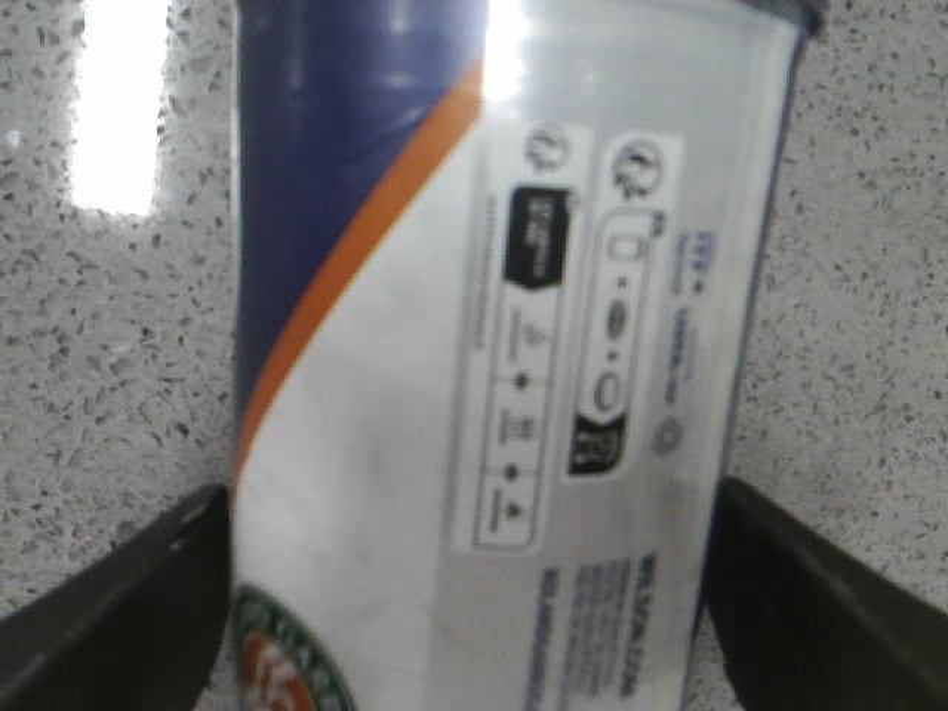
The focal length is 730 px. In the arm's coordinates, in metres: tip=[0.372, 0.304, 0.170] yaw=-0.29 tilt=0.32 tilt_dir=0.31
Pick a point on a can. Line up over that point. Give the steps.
Can: at (501, 200)
Where the gripper would land: (487, 538)
Error right in the picture ≈ -0.005 m
Error up in the picture ≈ 0.053 m
Picture right, in the arm's axes = (cos(yaw), sin(yaw)) = (cos(-0.29), sin(-0.29)) = (0.958, -0.286)
Picture up, in the arm's axes = (-sin(yaw), cos(yaw)) = (0.286, 0.958)
Move = error right · picture right + error up · picture up = -0.005 · (0.958, -0.286) + 0.053 · (0.286, 0.958) = (0.010, 0.052) m
New position = tip + move = (0.372, 0.304) + (0.010, 0.052) = (0.382, 0.356) m
Length of the move = √(0.010² + 0.052²) = 0.053 m
Lined up before moving (within 0.02 m)? 0.053 ≥ 0.02, so no
